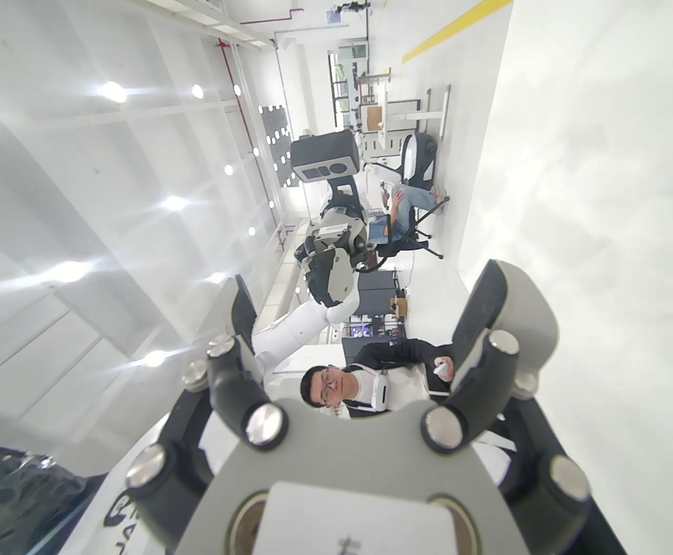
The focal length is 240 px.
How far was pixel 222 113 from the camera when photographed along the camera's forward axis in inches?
192.62

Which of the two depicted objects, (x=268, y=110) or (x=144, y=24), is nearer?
(x=144, y=24)

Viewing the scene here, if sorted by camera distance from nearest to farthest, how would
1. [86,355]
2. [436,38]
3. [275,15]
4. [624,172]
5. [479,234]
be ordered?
[624,172] < [479,234] < [436,38] < [86,355] < [275,15]

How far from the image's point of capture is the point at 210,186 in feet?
14.97

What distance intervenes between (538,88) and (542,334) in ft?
1.32

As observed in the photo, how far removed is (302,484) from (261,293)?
6.39 m

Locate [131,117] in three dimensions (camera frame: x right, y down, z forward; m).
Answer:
(-3.213, -2.028, 3.346)

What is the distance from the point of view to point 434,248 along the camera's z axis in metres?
3.08

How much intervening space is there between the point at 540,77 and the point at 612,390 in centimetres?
38.5

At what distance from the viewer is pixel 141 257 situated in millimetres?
3463

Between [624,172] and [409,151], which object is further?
[409,151]

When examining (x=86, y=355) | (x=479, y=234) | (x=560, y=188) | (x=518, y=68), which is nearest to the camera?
(x=560, y=188)

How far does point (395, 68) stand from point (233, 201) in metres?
4.20

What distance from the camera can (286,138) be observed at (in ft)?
21.12

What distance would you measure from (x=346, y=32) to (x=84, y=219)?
6.41 meters

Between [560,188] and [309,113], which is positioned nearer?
[560,188]

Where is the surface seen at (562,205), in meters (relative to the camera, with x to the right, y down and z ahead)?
(0.254, -0.067, 0.289)

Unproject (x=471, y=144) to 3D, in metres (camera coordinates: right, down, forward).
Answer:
(0.928, -0.922, 1.876)

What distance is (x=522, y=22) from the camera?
0.34m

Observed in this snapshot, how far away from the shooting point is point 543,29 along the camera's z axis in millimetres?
303

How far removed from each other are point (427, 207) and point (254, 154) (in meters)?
5.31

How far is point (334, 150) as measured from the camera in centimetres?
22.7

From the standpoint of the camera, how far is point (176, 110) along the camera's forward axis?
13.030 ft
